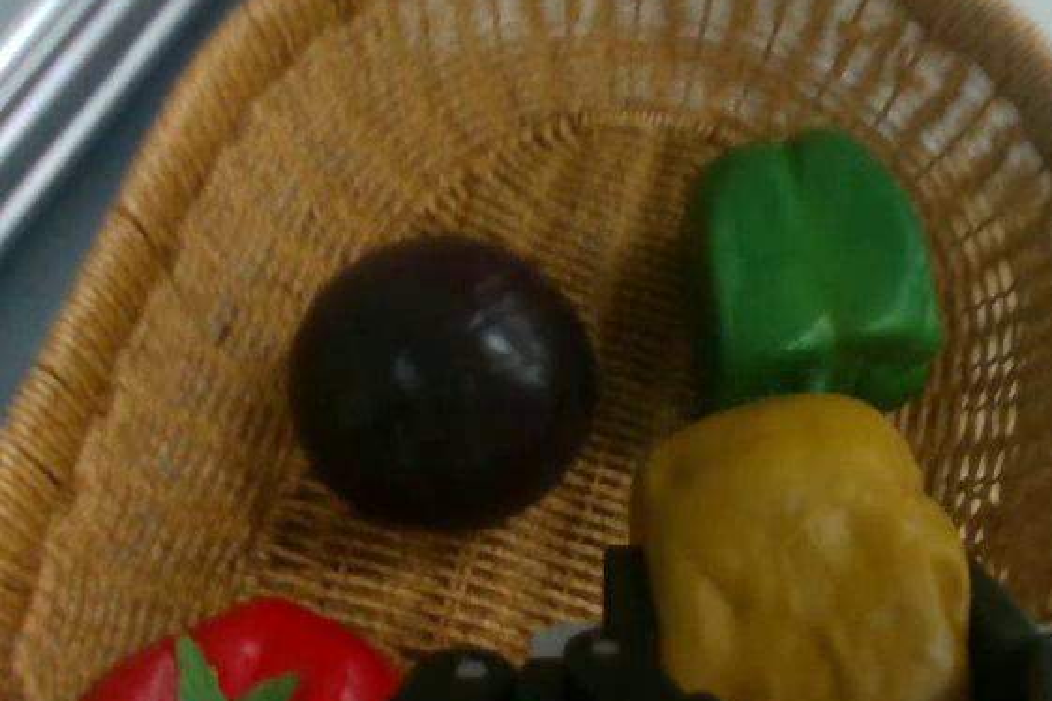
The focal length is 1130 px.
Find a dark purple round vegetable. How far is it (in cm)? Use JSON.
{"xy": [441, 383], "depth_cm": 26.9}
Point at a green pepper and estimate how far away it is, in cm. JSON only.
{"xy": [816, 268], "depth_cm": 29.7}
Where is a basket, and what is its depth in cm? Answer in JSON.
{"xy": [180, 343], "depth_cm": 31.3}
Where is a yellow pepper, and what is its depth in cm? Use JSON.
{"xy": [809, 580], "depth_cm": 15.6}
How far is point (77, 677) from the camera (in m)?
0.274
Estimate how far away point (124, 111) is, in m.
0.393
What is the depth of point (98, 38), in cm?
37.1
